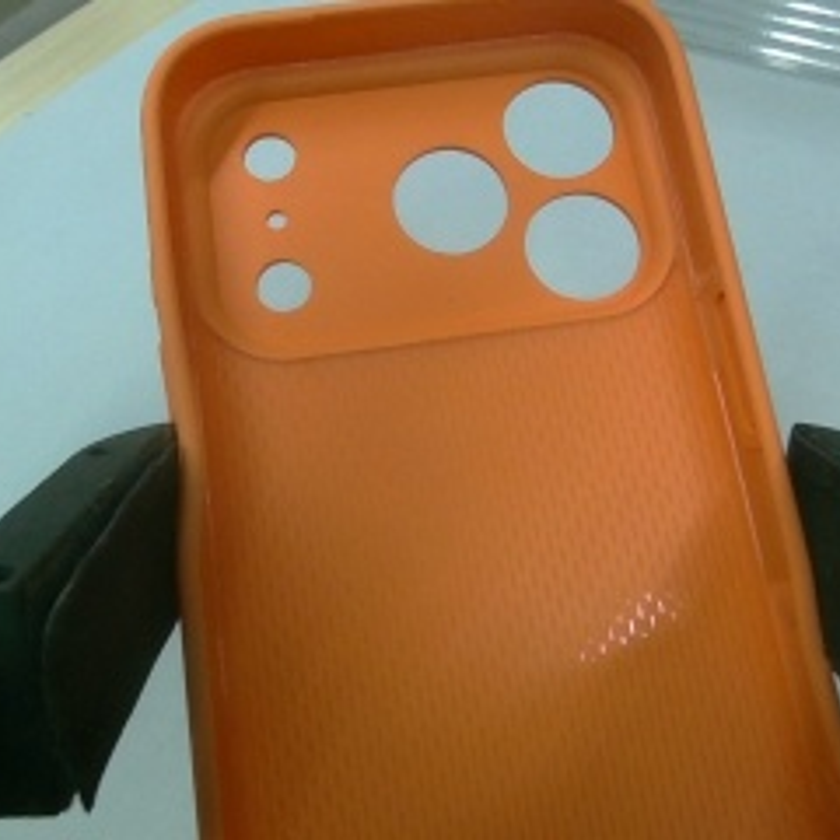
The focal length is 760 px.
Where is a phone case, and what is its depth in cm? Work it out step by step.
Location: (505, 645)
Edges: (183, 454), (769, 406)
Apparent size = sqrt((769 - 183)^2 + (454 - 406)^2) = 588 px
Actual size ≈ 6.4 cm
Depth = focal length * actual size / apparent size = 760 * 6.4 / 588 = 8.3 cm
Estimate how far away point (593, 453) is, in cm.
8.6
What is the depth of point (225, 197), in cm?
9.2
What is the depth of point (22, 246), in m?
0.27
